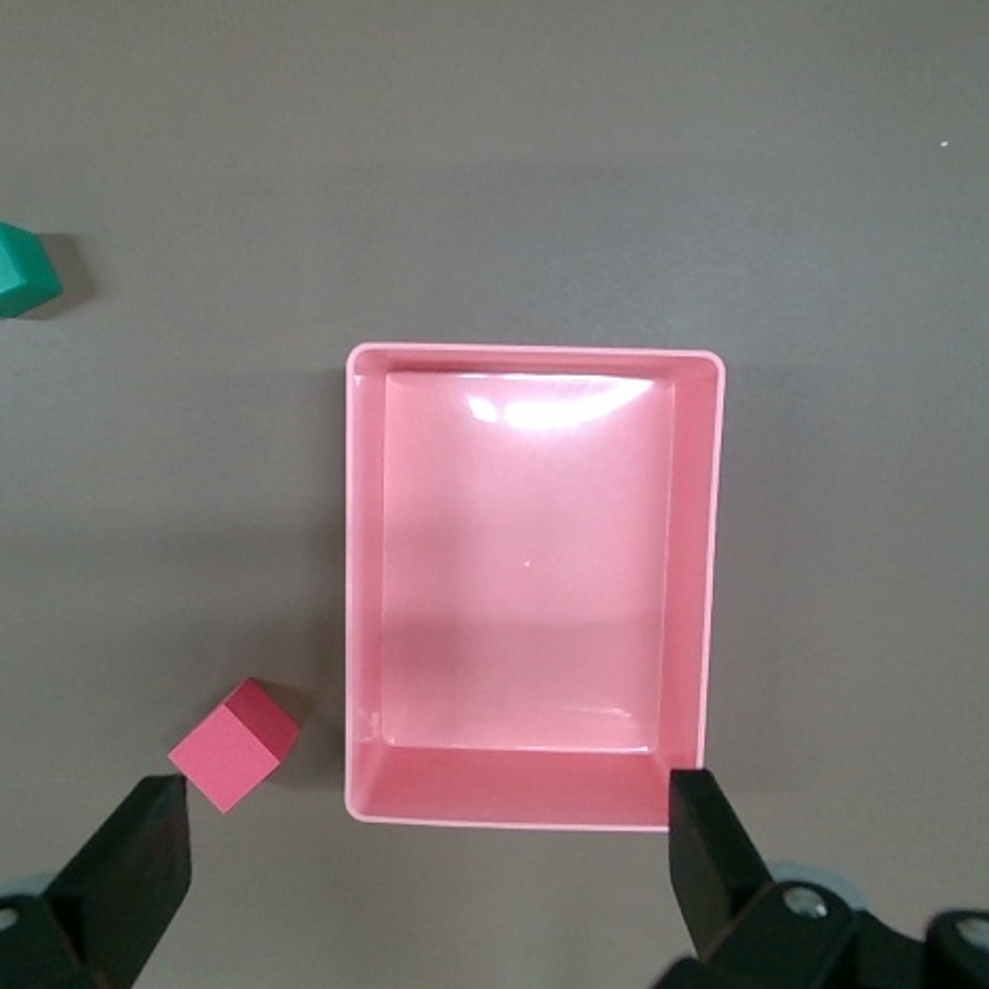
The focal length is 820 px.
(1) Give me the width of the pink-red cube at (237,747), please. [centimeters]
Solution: 8 centimeters
